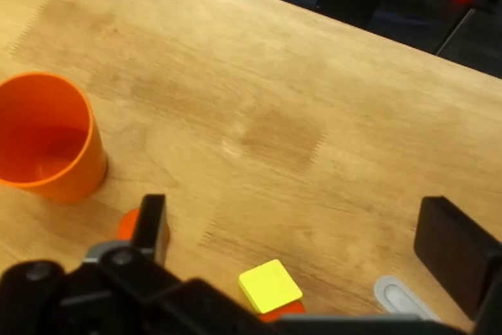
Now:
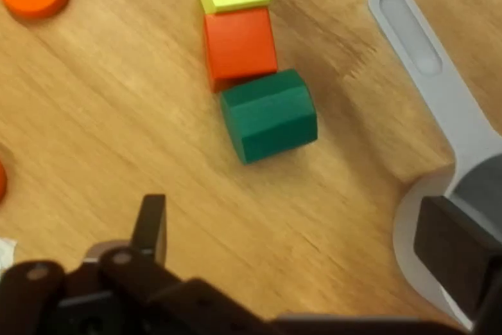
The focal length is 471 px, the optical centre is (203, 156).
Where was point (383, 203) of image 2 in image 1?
out of view
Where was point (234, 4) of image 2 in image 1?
[275, 307]
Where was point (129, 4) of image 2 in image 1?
hidden
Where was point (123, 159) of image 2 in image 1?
out of view
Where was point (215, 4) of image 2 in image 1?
[261, 310]
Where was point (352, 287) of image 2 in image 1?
out of view
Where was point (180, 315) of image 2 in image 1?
on the gripper
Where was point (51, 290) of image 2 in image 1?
on the gripper
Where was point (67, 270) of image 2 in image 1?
on the gripper
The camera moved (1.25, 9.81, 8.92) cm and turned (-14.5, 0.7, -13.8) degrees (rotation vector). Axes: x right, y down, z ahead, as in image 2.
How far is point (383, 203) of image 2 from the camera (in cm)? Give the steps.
In image 1: out of view, so can't triangulate
Depth ≈ 25.3 cm
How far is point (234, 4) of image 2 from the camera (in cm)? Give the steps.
In image 1: (275, 307)
Lens distortion: small
With the camera's turn undone = (275, 307) rotated by (14.5, -0.7, 13.8) degrees = (243, 195)
Shift in y = 195 − 4 = 191 px
Pixels from centre = 195 − 156 = 39 px
Depth = (focal length × move down − pixels from centre × move ahead) / shift = (471 × 9.81 − 39 × 8.92) / 191 = (4620.51 − 347.88) / 191 = 4272.63 / 191 = 22.4 cm
